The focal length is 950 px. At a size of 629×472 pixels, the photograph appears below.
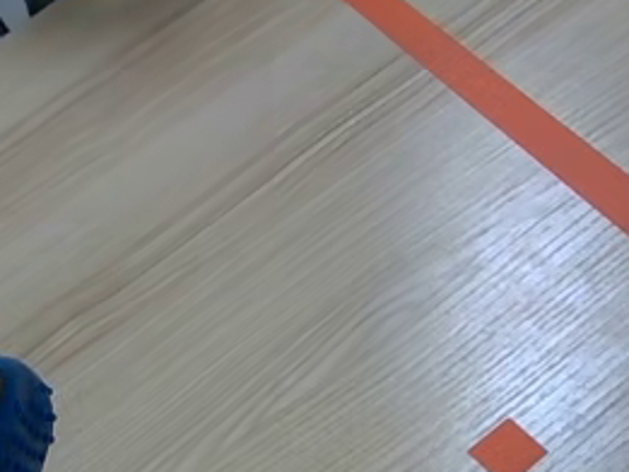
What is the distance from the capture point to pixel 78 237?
46.2 cm

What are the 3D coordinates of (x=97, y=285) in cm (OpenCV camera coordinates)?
(-10.1, 2.4, 44.0)

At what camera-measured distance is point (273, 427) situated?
371mm

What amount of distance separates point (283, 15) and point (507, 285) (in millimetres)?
211

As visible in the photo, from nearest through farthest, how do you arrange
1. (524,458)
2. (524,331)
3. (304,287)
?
(524,458) → (524,331) → (304,287)

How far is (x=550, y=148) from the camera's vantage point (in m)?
0.41

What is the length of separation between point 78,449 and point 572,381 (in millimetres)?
203

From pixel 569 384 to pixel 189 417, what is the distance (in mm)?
151

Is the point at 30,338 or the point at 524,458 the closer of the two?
the point at 524,458

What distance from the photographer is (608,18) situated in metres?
0.45

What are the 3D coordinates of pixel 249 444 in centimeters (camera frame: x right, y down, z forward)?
(-2.6, 8.3, 36.9)

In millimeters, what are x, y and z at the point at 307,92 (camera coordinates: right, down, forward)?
(-4, -68, 474)

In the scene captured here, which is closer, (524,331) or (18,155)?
(524,331)

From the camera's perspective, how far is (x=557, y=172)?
1.326ft

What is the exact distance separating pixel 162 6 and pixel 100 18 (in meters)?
0.04

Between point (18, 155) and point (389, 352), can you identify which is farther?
point (18, 155)

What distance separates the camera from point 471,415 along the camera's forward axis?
350 millimetres

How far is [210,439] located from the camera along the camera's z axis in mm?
375

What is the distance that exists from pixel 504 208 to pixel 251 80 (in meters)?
0.16

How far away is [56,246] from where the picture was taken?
0.46m

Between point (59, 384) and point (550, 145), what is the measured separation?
0.24 meters

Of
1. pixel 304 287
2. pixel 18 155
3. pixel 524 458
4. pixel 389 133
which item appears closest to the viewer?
pixel 524 458

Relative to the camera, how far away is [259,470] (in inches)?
14.21
